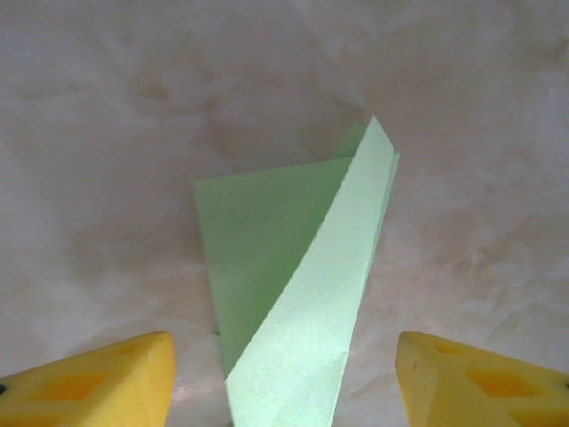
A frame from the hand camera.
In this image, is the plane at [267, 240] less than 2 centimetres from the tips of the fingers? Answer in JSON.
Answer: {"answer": false}
